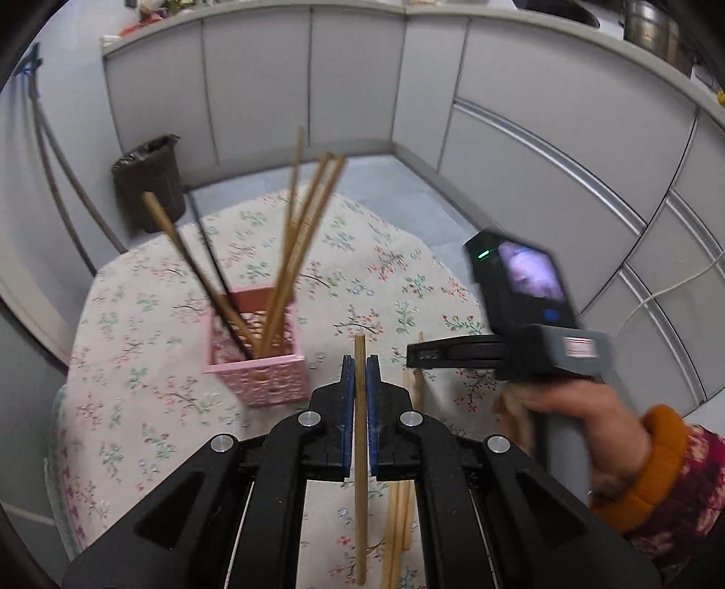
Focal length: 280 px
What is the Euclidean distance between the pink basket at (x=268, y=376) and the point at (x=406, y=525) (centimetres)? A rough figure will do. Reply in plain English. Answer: 19 centimeters or so.
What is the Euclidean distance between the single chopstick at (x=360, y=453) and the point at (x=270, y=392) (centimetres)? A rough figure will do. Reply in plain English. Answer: 14 centimeters or so.
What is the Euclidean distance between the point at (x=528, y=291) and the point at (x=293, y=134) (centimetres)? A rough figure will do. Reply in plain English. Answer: 118 centimeters or so.
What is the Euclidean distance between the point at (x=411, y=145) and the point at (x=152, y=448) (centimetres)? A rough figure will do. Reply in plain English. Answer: 130 centimeters or so.
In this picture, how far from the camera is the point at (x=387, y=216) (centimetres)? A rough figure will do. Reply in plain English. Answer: Looks like 93 centimeters.
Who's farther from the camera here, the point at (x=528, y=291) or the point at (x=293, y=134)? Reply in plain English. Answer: The point at (x=293, y=134), by depth.
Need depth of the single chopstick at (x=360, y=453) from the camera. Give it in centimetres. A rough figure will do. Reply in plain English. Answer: Its depth is about 12 centimeters.
